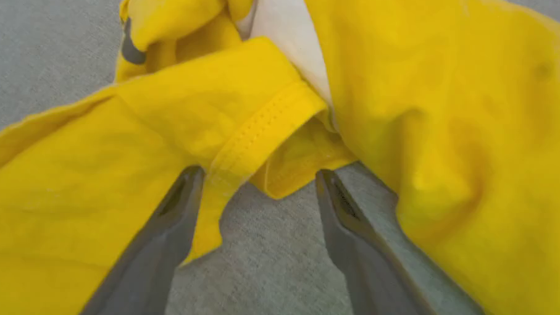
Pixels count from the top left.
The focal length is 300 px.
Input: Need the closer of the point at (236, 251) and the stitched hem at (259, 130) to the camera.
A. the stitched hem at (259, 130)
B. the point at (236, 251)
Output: A. the stitched hem at (259, 130)
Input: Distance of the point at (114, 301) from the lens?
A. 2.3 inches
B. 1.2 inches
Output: A. 2.3 inches
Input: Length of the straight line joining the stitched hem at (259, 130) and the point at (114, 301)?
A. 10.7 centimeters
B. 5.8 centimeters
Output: B. 5.8 centimeters
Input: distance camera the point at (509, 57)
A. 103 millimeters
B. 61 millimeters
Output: A. 103 millimeters
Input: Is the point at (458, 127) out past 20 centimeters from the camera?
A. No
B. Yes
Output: A. No
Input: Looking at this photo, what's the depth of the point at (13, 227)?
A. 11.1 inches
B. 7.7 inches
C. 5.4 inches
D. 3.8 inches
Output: D. 3.8 inches
